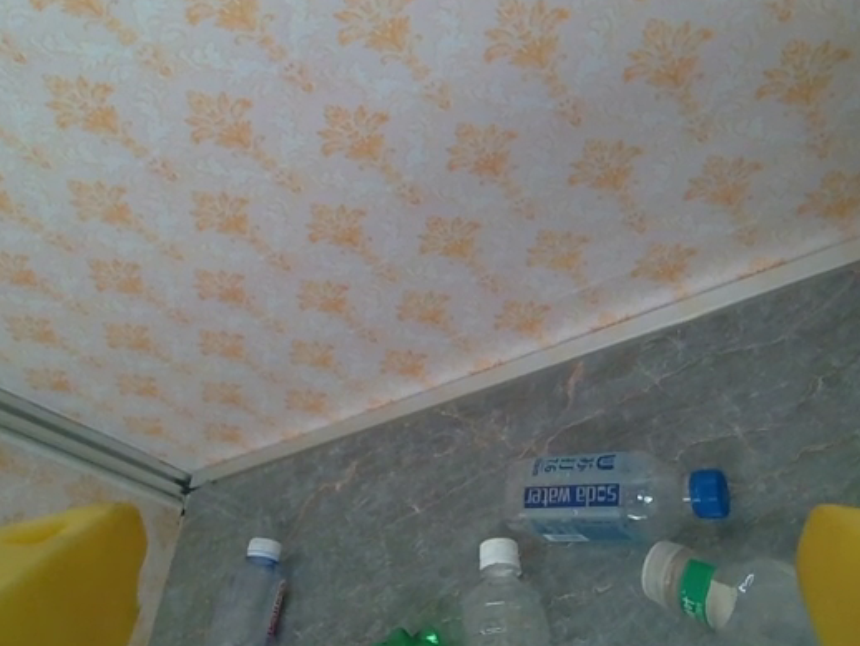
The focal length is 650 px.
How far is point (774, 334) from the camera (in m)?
0.512
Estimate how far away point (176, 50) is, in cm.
42.1
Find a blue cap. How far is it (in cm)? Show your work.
Location: (709, 495)
Endpoints: (709, 470), (709, 517)
Size in the image = 517 - 470 = 47 px
Actual size: about 3.0 cm
Depth = focal length * actual size / size in the image = 650 * 3.0 / 47 = 41.5 cm
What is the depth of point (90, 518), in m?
0.082
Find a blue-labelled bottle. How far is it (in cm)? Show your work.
Location: (600, 495)
Endpoints: (507, 497), (728, 497)
Size in the image = 728 - 507 = 221 px
Actual size: about 15.9 cm
Depth = focal length * actual size / size in the image = 650 * 15.9 / 221 = 46.8 cm
